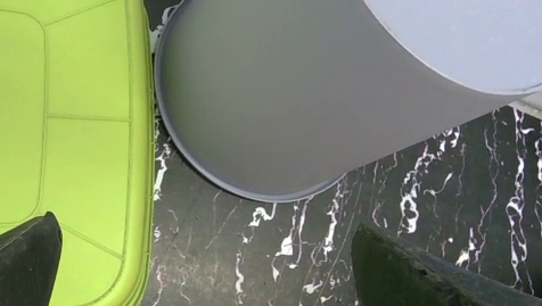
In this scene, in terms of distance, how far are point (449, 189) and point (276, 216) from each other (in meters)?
0.230

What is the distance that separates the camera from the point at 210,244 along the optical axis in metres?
0.467

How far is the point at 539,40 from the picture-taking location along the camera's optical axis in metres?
0.294

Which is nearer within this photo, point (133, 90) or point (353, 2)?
point (353, 2)

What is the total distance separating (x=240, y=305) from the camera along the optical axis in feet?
1.536

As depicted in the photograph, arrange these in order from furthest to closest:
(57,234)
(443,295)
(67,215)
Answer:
1. (67,215)
2. (57,234)
3. (443,295)

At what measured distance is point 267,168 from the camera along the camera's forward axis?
42.8 centimetres

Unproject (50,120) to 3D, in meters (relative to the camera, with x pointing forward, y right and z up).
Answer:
(0.351, -0.164, 0.025)

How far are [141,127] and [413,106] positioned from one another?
203mm

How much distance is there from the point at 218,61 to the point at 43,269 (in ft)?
0.857

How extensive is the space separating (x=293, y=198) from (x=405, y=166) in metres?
0.157

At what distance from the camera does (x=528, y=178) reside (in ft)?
2.186

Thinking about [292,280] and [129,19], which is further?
[292,280]

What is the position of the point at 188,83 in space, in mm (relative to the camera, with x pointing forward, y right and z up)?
(414, -71, 59)

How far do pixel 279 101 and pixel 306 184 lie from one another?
0.502 feet

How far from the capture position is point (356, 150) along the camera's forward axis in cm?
37.0

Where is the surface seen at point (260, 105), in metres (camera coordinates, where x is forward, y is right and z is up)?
(0.354, -0.009, 0.034)

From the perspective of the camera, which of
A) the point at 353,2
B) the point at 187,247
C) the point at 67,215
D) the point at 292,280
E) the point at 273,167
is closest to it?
the point at 353,2

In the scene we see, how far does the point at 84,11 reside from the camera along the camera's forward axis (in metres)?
0.379

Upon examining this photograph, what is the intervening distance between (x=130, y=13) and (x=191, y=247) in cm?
21.8

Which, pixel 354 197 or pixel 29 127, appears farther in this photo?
pixel 354 197

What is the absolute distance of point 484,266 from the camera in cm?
60.5

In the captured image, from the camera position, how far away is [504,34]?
0.283m
